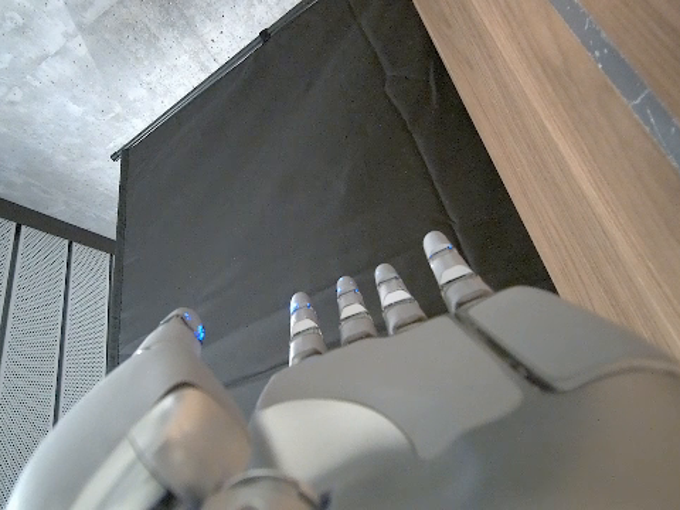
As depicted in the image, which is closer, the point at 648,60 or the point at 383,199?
the point at 648,60

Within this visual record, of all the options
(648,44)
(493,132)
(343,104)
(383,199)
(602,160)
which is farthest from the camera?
(343,104)

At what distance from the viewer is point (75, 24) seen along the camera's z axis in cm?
75.0

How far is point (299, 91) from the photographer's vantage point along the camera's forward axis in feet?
2.339

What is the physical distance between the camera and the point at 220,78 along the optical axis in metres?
0.850

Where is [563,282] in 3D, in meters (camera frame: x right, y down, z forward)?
(0.257, 0.030, 0.394)

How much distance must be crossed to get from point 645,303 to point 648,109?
0.453 ft

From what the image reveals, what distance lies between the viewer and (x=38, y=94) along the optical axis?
0.847 metres

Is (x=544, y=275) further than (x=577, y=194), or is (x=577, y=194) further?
(x=544, y=275)

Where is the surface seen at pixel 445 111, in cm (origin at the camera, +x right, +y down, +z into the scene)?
(17.8, -22.6, 56.8)

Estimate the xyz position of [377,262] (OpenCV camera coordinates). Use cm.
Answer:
(5.9, 1.2, 52.4)

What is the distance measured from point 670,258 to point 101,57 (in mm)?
1176

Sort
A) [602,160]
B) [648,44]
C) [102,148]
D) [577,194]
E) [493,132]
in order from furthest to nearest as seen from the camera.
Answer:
[102,148], [493,132], [577,194], [602,160], [648,44]

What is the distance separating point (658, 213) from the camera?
8.88 inches

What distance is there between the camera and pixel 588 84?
0.812 ft

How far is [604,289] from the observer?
1.038ft

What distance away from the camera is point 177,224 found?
723 millimetres

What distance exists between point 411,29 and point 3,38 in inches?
38.84

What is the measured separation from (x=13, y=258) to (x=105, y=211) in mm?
350

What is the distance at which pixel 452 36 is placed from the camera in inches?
19.27

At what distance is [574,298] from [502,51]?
0.852 feet

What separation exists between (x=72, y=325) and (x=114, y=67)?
0.899 m

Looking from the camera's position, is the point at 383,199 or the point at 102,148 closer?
the point at 383,199
